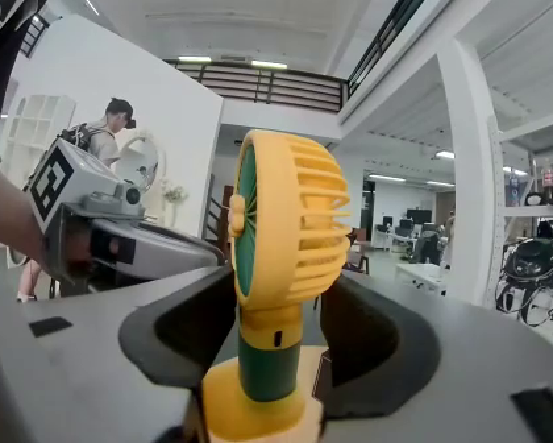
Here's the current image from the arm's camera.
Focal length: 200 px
Where along the depth axis is the point at (211, 137), counting from the camera? Spell it out.
=> one hundred sixty-six centimetres
please estimate depth for the point at (256, 7)
Spell it out.
=> three hundred six centimetres
Of the point at (362, 260) and the point at (166, 5), which sits deeper in the scene?
=> the point at (166, 5)
From the camera's point of view, is the point at (328, 107) more than 800 centimetres away?
=> no
The point at (373, 231): less than 200 centimetres from camera?
=> no
The point at (423, 185) is how far from the camera? Spell it out.
=> four hundred seventy-five centimetres
